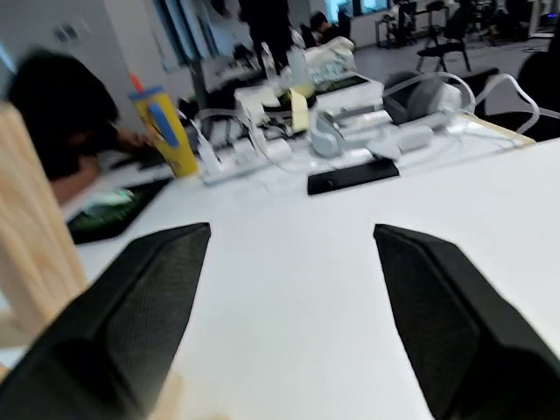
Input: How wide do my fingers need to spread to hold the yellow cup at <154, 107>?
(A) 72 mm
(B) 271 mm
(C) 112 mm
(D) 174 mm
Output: A
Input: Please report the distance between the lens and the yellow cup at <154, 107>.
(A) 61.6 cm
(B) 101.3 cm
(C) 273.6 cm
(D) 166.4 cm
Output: A
